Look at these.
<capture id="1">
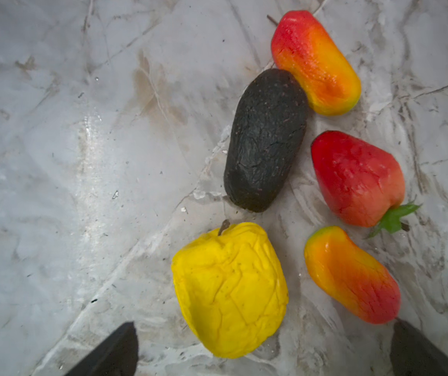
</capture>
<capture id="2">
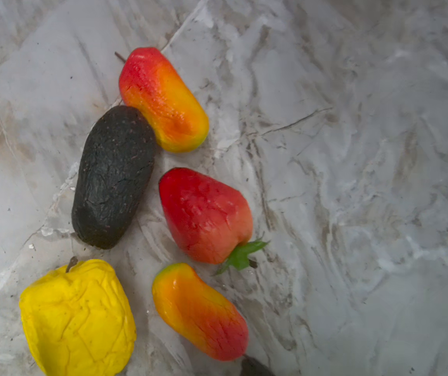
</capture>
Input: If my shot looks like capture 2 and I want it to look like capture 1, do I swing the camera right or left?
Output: left
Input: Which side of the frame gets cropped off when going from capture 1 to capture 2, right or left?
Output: left
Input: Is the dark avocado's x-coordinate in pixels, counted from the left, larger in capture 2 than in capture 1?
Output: no
